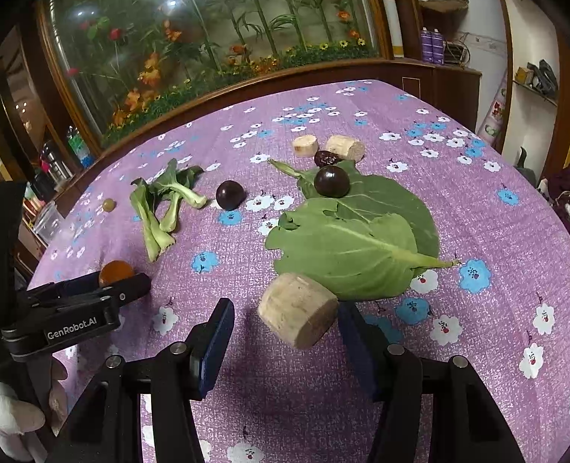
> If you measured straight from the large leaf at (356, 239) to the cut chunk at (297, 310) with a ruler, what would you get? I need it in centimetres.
approx. 6.5 cm
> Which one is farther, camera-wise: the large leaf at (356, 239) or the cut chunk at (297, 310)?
the large leaf
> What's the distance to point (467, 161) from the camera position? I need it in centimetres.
approx. 17.9 cm
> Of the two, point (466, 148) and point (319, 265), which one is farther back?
point (466, 148)
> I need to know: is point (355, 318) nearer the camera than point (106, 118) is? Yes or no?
yes
